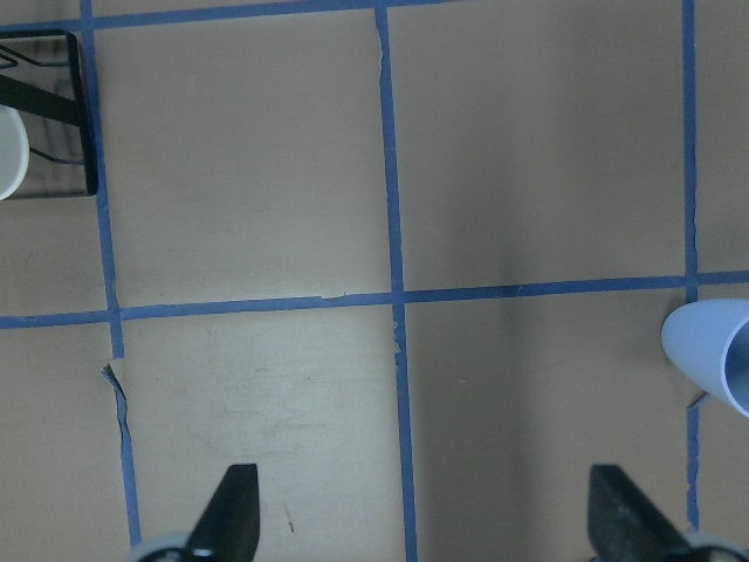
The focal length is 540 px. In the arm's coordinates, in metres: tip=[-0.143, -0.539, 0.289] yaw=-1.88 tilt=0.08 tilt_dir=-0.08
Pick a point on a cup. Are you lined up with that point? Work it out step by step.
Cup: at (706, 333)
Spot straight below the gripper: (402, 340)
Error right in the picture ≈ 0.208 m
Error up in the picture ≈ 0.012 m
Picture right, in the arm's axes = (cos(yaw), sin(yaw)) = (cos(-1.88), sin(-1.88)) = (-0.304, -0.953)
Picture up, in the arm's axes = (-sin(yaw), cos(yaw)) = (0.953, -0.304)
Move = error right * picture right + error up * picture up = 0.208 * (-0.304, -0.953) + 0.012 * (0.953, -0.304) = (-0.052, -0.202) m
Goal = tip + move = (-0.143, -0.539) + (-0.052, -0.202) = (-0.195, -0.741) m
Length of the move = sqrt((-0.052)^2 + (-0.202)^2) = 0.209 m
Lined up (within 0.02 m)? 0.209 >= 0.02, so no
